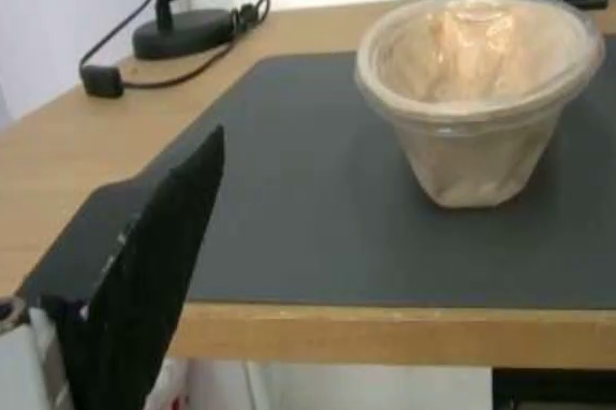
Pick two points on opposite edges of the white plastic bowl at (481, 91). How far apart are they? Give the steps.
Physical size ≈ 13.8 cm
Edge pixels: (375, 25), (552, 135)
Size in pixels = √((552 − 375)² + (135 − 25)²) = 208 px
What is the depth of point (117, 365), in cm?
8.4
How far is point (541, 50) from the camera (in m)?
0.381
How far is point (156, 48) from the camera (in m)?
0.712
